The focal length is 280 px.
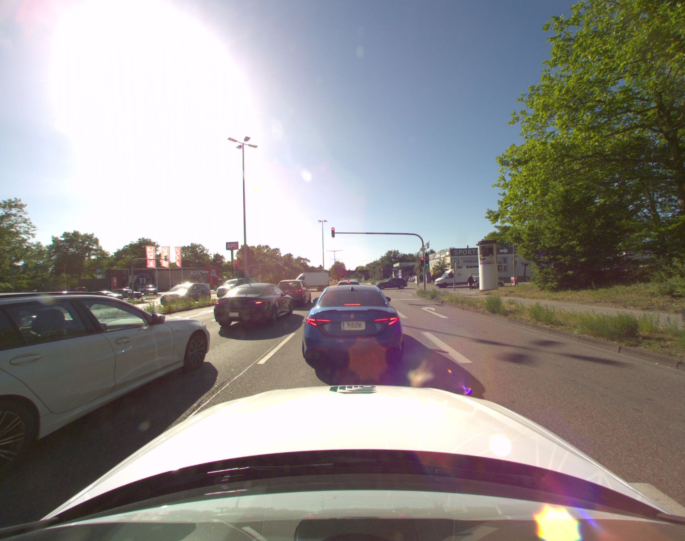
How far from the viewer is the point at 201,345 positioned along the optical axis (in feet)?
16.9

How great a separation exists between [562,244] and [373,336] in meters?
14.0

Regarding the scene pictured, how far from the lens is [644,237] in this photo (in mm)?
9942

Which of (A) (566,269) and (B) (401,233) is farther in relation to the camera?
(B) (401,233)

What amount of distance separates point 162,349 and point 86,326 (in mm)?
1183

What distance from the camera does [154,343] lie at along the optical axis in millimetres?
3904

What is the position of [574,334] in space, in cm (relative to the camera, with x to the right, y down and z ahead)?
(572, 156, 678)

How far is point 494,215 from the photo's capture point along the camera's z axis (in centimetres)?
2425

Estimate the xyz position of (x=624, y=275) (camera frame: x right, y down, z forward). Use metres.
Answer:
(13.13, 0.22, 12.82)

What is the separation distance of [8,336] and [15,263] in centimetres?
2913

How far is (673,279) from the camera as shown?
9.31 m

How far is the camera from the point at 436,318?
10.7m

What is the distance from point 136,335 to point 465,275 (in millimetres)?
39357

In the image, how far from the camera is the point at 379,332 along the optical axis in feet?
15.3

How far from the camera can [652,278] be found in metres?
9.96

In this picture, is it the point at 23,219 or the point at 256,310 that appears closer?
the point at 256,310

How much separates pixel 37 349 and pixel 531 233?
739 inches

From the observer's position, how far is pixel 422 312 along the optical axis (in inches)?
502

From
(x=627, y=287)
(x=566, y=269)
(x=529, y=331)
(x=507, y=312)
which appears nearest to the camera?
(x=529, y=331)

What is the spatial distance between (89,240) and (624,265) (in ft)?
354

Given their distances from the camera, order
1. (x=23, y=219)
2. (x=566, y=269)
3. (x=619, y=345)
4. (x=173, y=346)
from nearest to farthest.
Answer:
(x=173, y=346) → (x=619, y=345) → (x=566, y=269) → (x=23, y=219)

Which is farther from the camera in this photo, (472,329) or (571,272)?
(571,272)

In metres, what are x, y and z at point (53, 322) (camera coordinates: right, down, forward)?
(-3.97, 0.70, 3.97)
